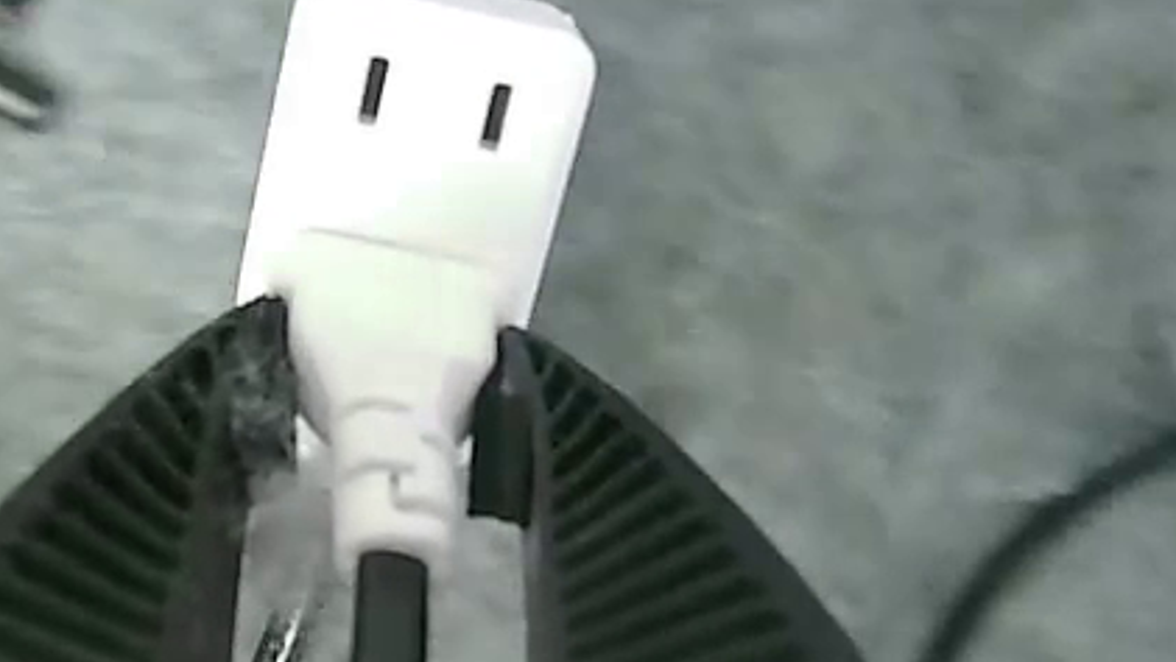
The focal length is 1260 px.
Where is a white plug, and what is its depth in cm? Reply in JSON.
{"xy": [431, 99], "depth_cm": 12.2}
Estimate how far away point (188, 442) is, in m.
0.10
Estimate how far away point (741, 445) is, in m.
0.15
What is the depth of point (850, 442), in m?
0.15
